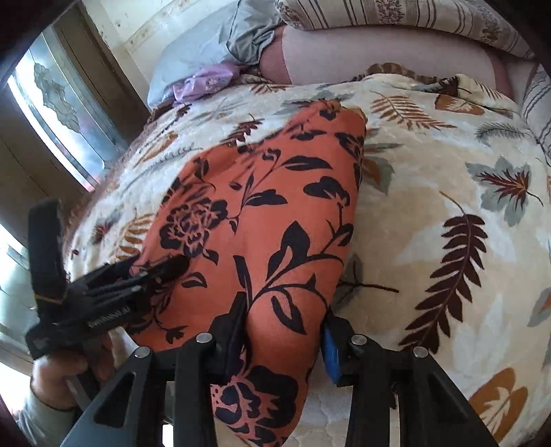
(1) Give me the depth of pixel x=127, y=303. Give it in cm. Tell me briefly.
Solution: Relative to the camera, pixel x=127, y=303 sits at a depth of 11.2 centimetres.
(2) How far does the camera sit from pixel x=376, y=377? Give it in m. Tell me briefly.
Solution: Looking through the camera, pixel x=376, y=377 is about 0.055 metres away.
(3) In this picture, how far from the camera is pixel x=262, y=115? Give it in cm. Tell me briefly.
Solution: Pixel x=262, y=115 is at a depth of 37.8 centimetres.
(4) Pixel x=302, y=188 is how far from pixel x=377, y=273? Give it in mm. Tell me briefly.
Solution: The actual distance between pixel x=377, y=273 and pixel x=302, y=188 is close to 96 millimetres.
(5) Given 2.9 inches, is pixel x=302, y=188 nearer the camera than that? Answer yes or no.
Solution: No
